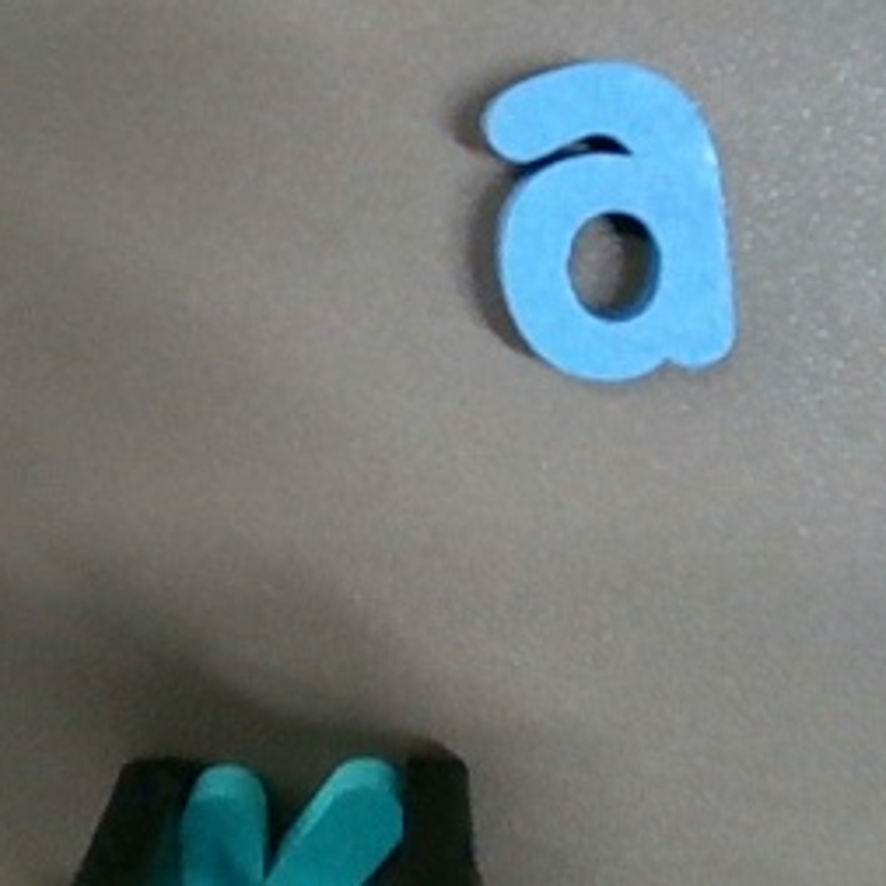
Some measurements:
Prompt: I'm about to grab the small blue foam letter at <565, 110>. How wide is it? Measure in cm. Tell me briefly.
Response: Looks like 2.3 cm.

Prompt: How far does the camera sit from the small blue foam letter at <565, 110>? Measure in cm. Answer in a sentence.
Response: The depth is 14.0 cm.

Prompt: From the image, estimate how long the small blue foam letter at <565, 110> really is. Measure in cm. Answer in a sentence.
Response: I'd say 3.3 cm.

